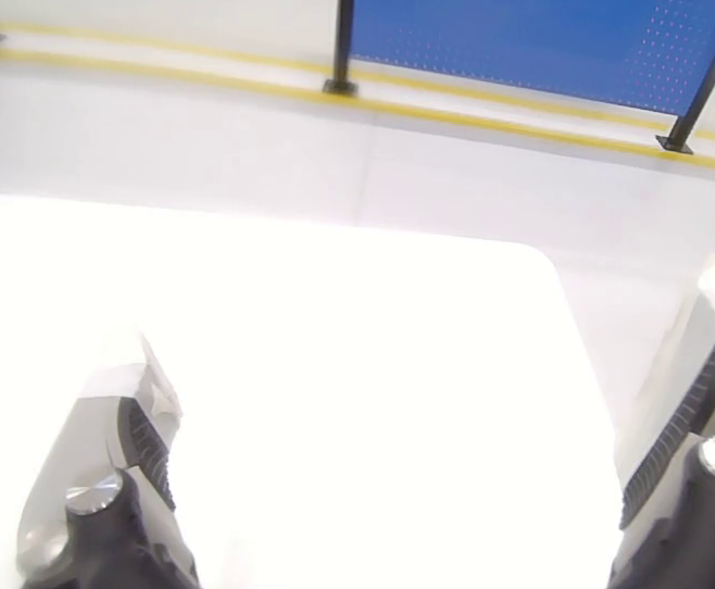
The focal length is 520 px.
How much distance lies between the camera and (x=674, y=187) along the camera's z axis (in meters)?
1.857

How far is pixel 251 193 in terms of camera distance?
159.5 cm

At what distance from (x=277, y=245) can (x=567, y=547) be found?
1.000 ft

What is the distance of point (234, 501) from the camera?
0.929 feet

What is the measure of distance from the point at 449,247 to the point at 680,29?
2.022 m

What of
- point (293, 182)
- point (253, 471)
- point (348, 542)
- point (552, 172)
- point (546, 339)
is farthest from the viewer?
point (552, 172)

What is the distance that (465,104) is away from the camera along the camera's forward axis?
2.121 meters

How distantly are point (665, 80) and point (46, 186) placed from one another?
2.215 meters

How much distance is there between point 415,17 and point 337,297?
187.3cm

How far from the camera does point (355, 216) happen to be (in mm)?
1553

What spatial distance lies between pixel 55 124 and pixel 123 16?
23.56 inches

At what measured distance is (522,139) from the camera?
1983 millimetres

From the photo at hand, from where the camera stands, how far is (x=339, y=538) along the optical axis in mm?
270

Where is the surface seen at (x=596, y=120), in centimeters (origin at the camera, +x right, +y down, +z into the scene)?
(101.7, -74.8, 212.1)

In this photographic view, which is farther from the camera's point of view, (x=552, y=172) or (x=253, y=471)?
(x=552, y=172)

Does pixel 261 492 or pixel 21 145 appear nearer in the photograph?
pixel 261 492

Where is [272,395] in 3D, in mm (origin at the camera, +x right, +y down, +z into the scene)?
(-53, 63, 334)

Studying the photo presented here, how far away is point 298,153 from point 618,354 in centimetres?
117.7

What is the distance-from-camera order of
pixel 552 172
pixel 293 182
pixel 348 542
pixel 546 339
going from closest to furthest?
1. pixel 348 542
2. pixel 546 339
3. pixel 293 182
4. pixel 552 172

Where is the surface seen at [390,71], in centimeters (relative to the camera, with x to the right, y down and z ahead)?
(13.3, -89.3, 209.3)

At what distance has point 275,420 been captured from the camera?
1.050ft

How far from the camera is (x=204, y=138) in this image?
178.7 cm

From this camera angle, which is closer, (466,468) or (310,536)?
(310,536)
